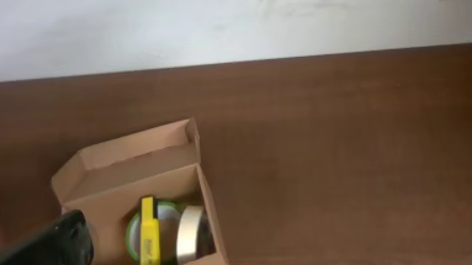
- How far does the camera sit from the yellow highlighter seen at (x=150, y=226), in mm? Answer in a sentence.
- It's 555 mm away.
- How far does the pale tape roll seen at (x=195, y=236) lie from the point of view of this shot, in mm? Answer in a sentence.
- The pale tape roll seen at (x=195, y=236) sits about 529 mm away.
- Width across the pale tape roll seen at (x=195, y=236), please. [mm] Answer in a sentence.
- It's about 45 mm across.
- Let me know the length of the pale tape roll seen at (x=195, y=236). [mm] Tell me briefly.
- Somewhere around 68 mm.
